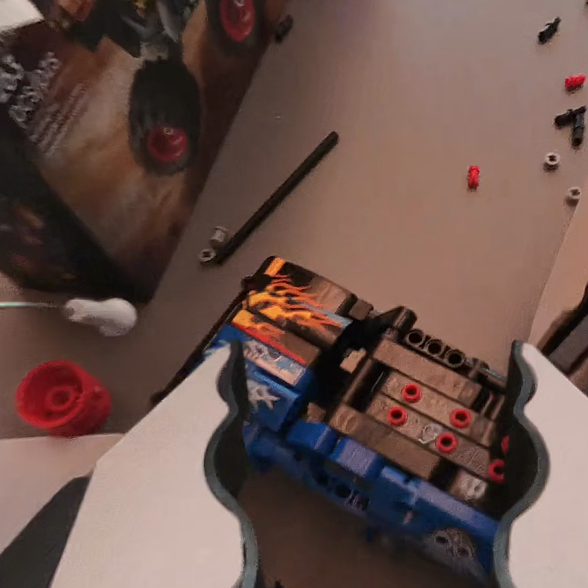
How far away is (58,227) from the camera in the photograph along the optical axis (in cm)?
23.9

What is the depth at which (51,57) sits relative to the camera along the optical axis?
210 millimetres

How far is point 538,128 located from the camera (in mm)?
302

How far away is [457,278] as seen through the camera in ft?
0.871

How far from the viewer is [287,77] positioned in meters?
0.347

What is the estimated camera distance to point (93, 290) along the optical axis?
0.938 ft

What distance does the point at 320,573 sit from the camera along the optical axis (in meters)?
0.208

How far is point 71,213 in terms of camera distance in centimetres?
22.9
